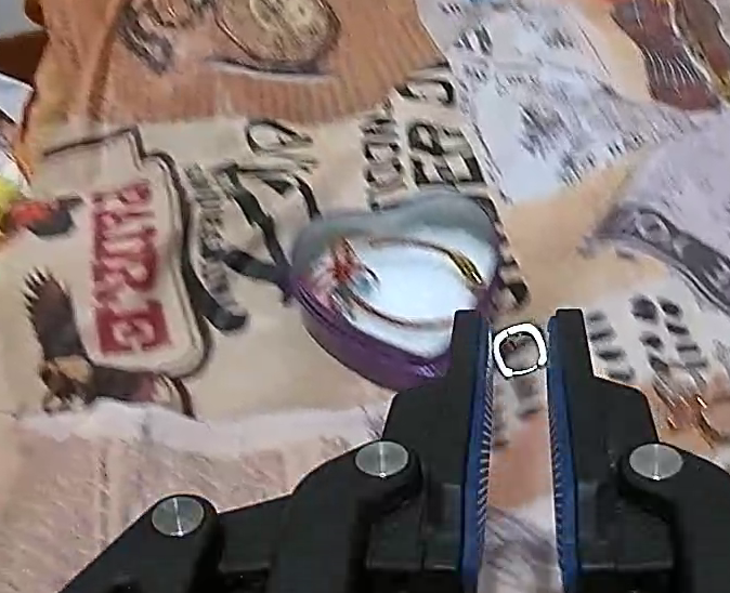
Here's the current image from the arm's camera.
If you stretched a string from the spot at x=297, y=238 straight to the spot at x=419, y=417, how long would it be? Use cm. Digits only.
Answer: 22.6
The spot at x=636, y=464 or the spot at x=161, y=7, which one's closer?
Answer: spot at x=636, y=464
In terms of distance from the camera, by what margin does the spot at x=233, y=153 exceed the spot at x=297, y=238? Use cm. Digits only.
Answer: 18.8
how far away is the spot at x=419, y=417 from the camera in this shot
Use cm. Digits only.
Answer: 9.6
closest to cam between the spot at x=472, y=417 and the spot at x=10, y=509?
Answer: spot at x=472, y=417
